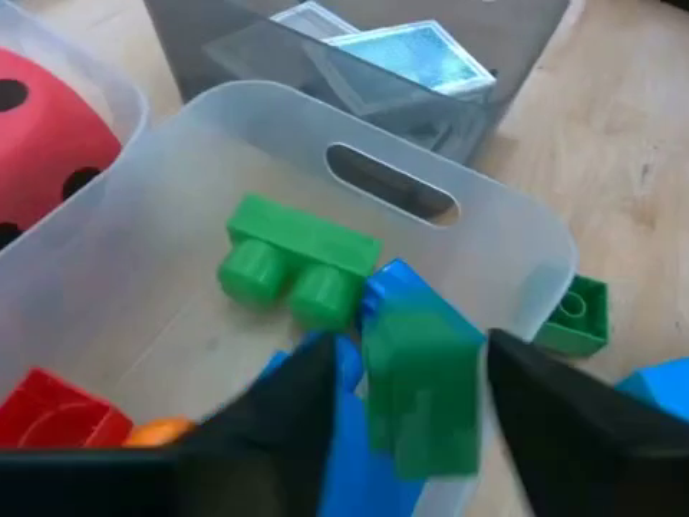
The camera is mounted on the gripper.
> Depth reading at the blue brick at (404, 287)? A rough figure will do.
I'd estimate 7 inches.
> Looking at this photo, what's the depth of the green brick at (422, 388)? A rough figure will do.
Its depth is about 4 inches.
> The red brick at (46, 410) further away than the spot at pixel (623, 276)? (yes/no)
No
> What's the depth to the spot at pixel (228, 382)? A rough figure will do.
Roughly 8 inches.
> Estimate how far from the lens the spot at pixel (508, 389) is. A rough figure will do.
4 inches.
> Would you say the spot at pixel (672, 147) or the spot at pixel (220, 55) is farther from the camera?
The spot at pixel (672, 147) is farther.
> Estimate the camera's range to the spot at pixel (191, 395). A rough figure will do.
7 inches from the camera.
